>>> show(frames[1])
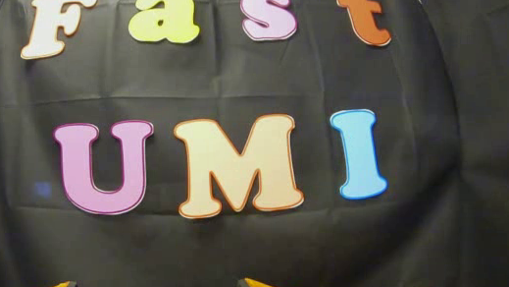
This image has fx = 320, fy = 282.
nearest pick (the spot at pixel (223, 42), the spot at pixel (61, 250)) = spot at pixel (61, 250)
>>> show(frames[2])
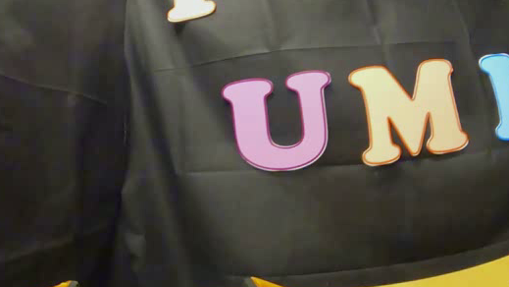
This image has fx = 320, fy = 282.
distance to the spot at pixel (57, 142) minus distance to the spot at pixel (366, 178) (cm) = -25
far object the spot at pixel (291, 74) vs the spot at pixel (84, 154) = spot at pixel (291, 74)
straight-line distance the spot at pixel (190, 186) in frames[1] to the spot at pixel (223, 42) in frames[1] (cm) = 49
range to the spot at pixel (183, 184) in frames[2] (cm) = 93
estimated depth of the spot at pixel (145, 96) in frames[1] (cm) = 83
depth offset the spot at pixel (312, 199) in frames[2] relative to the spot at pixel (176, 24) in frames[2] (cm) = -13
